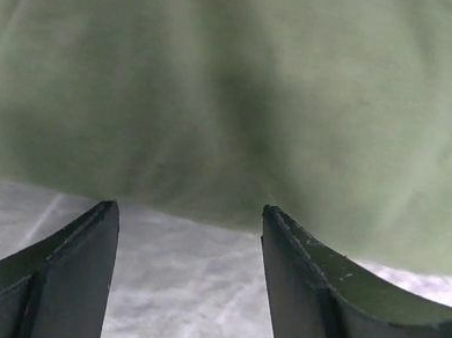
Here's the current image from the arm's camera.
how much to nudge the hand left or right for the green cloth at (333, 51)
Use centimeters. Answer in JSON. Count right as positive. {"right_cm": 3.9}
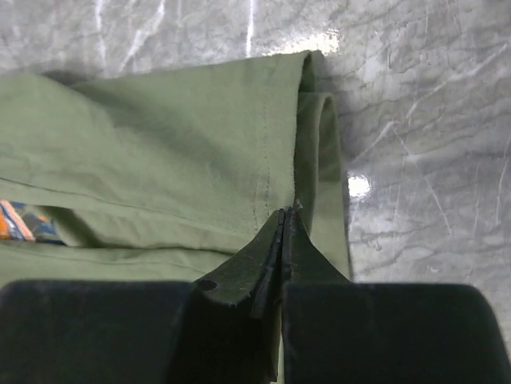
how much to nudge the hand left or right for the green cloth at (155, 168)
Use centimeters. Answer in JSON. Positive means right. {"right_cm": -8.6}
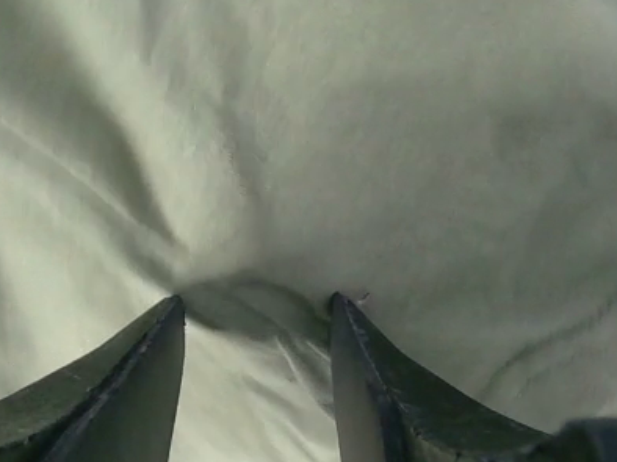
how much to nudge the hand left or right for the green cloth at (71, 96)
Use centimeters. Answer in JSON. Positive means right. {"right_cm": -4.2}
